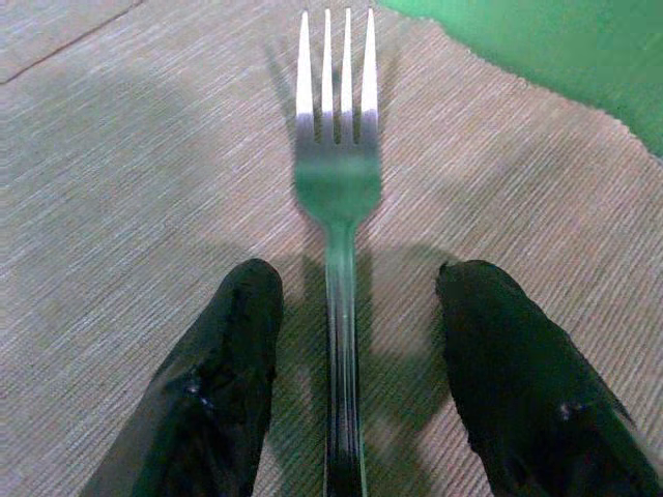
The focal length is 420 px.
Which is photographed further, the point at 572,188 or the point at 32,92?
the point at 32,92

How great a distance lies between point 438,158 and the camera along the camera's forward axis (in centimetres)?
12.4

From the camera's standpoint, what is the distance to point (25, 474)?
0.288ft

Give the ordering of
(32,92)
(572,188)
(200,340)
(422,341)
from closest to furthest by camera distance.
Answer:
(200,340) < (422,341) < (572,188) < (32,92)

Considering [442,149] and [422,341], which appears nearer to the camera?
[422,341]

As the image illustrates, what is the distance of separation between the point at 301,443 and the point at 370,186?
6.6 centimetres

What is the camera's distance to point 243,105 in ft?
0.45

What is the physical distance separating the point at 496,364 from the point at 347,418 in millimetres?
33

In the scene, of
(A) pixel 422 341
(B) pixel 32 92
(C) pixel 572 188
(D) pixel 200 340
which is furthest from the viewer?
(B) pixel 32 92

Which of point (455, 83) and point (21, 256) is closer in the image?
point (21, 256)

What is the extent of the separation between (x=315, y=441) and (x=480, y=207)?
75 mm

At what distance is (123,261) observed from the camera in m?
0.11

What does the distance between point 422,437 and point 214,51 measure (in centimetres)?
13.9

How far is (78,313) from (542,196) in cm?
12.8

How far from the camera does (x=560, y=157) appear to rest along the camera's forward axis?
12.4 cm

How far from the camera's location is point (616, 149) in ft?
0.41

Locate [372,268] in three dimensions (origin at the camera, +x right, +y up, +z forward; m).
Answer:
(0.010, -0.007, 0.108)

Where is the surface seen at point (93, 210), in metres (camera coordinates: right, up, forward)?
(-0.068, 0.009, 0.119)

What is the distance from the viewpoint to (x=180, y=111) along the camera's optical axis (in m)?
0.14

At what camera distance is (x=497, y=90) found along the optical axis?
0.447 feet

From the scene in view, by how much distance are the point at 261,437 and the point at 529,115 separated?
120 millimetres

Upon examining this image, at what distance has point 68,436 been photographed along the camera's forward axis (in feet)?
0.30

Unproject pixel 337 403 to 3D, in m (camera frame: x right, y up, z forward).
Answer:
(0.001, -0.034, 0.089)
